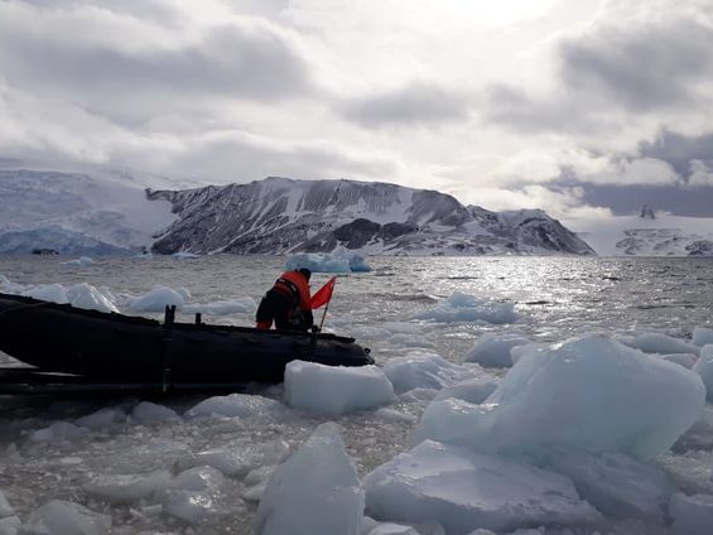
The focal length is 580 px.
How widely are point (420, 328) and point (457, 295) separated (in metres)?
4.43

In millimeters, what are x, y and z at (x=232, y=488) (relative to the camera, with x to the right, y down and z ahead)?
(-908, 1624, 4177)

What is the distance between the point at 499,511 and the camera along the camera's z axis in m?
3.70

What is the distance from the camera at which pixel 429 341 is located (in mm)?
12869

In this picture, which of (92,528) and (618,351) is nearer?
(92,528)

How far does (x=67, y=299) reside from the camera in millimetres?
14841

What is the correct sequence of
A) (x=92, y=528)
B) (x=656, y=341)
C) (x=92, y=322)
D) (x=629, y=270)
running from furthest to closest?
(x=629, y=270)
(x=656, y=341)
(x=92, y=322)
(x=92, y=528)

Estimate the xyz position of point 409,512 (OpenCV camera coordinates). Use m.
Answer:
(0.34, 1.59, 3.76)

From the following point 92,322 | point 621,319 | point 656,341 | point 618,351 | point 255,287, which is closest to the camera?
point 618,351

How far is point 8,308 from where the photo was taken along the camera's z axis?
19.8ft

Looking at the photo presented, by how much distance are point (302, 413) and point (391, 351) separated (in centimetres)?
515

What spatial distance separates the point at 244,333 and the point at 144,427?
1.95 meters

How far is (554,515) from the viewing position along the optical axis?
3830 millimetres

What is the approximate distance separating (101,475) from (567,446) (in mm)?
3656

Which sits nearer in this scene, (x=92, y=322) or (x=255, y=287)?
(x=92, y=322)

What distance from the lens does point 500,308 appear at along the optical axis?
17.7 m

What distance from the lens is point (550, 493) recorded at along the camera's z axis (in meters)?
4.04

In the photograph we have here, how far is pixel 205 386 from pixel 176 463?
7.68 ft

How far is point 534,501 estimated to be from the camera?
3.90 m

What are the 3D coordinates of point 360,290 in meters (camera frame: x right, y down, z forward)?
(0.20, 1.41, 34.60)

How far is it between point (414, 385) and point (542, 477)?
3.51 meters

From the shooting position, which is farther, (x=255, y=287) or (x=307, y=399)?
(x=255, y=287)

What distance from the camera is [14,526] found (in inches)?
132
